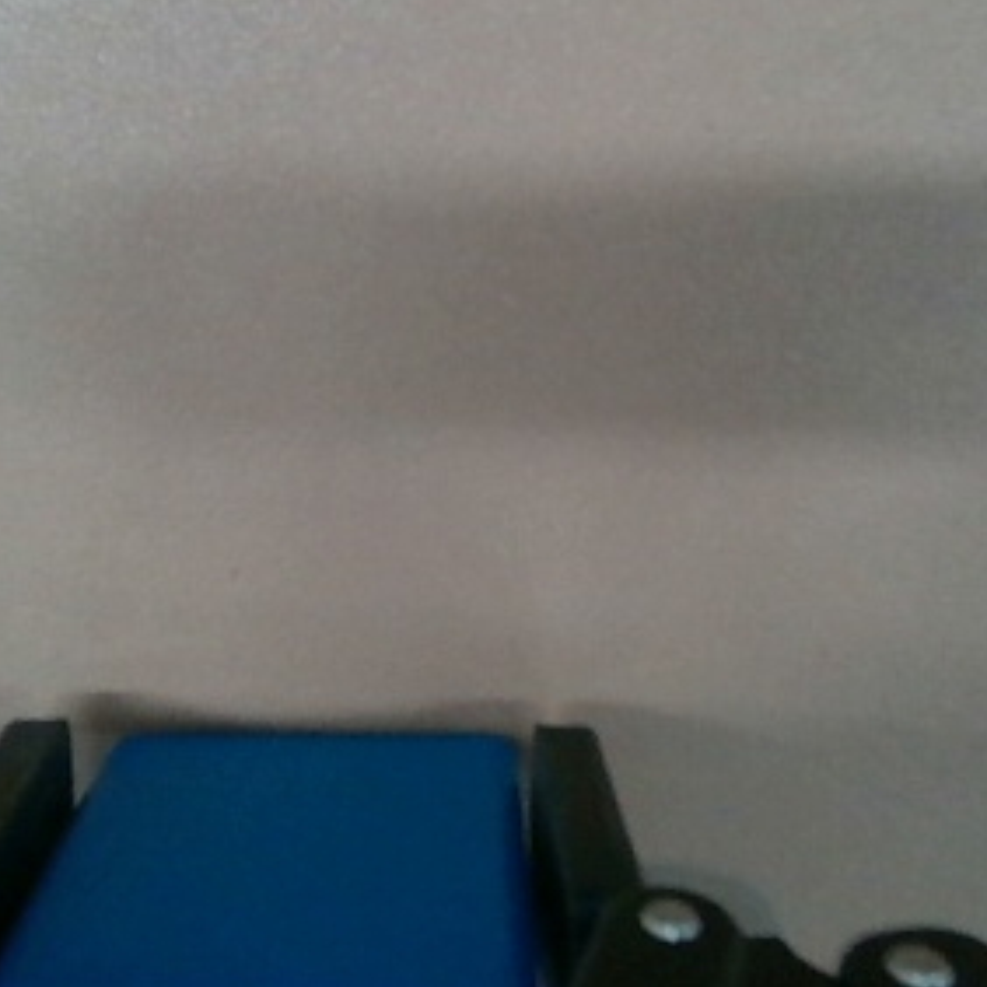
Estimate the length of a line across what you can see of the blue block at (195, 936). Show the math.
Physical size: about 4.8 cm
Endpoints: (12, 936), (533, 936)
Size in the image = 533 - 12 = 521 px
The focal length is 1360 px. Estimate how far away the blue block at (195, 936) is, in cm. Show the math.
Distance = focal length * physical size / size in the image = 1360 * 4.8 / 521 = 12.5 cm
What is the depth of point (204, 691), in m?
0.161
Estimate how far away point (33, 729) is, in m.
0.152
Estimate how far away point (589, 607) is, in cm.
15.7
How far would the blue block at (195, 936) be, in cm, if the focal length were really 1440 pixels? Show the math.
Distance = focal length * physical size / size in the image = 1440 * 4.8 / 521 = 13.3 cm
